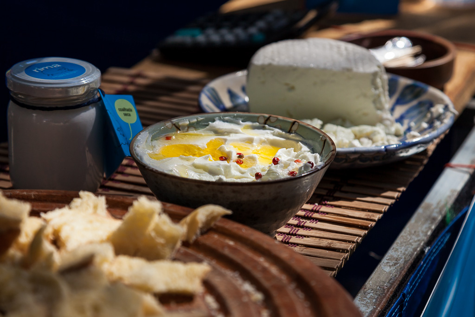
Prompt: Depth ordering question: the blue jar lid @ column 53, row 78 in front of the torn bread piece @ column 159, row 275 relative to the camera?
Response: no

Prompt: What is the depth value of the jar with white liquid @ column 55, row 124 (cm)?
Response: ~51.2 cm

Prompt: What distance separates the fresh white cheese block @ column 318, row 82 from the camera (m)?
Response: ~0.669 m

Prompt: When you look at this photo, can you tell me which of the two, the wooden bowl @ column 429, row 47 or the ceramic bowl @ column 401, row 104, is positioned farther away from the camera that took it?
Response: the wooden bowl

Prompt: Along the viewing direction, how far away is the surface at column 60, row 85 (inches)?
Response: ~19.8 in

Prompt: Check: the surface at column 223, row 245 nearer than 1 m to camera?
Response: yes

